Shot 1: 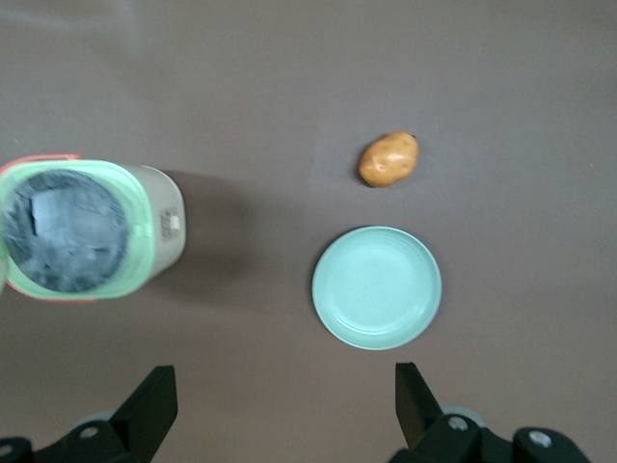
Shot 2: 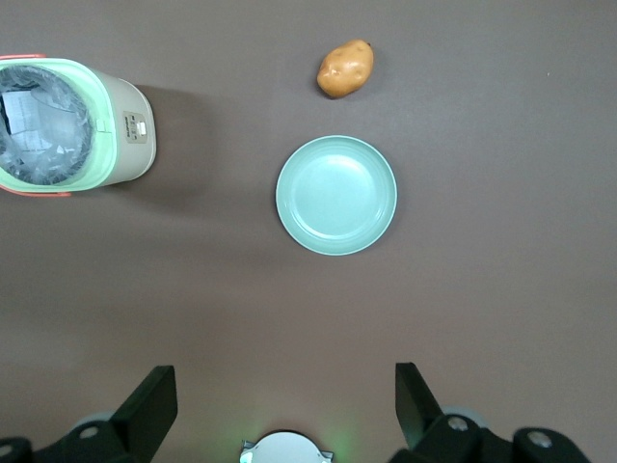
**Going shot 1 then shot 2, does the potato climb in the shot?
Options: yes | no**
yes

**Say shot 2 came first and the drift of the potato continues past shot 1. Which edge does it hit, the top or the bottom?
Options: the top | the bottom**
the bottom

